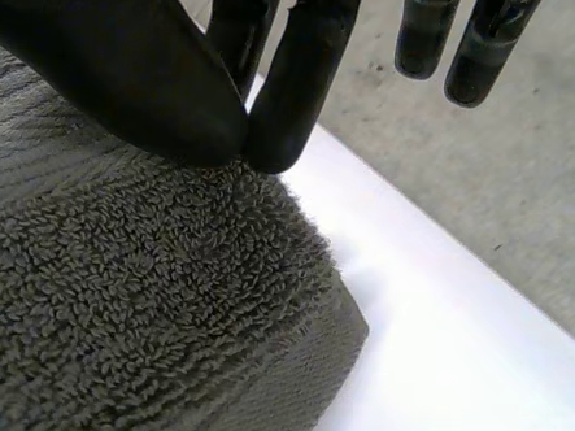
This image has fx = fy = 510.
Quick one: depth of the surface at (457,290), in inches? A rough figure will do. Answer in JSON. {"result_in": 15}
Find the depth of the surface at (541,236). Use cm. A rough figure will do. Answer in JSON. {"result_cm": 44}
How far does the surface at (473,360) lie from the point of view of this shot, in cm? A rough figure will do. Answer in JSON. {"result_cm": 31}
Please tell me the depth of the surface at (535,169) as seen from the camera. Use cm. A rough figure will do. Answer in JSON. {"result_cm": 44}
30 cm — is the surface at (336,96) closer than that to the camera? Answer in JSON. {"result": false}
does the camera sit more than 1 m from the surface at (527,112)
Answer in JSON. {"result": false}
